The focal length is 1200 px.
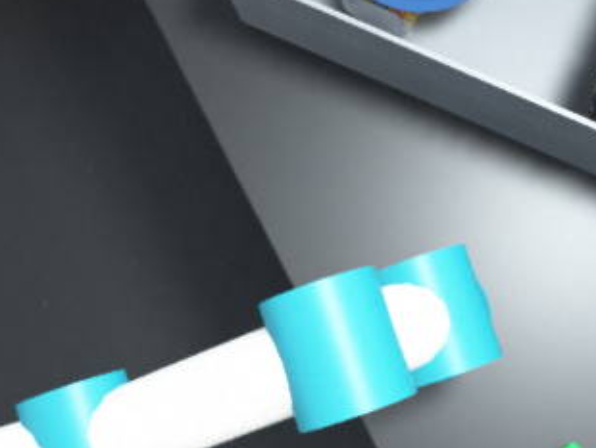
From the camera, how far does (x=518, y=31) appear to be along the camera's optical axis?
1.041 metres

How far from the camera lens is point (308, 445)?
1774 mm

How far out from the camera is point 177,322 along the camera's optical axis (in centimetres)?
180.9

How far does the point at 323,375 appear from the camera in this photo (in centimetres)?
73.8

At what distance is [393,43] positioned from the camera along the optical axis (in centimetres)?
88.7

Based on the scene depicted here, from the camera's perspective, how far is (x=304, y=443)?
177.5 centimetres

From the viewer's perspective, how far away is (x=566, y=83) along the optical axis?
1.033 m

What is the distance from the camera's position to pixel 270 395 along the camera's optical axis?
769mm

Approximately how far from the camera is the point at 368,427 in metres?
1.025

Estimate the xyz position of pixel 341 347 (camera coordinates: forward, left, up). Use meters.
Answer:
(0.738, -0.027, -0.075)
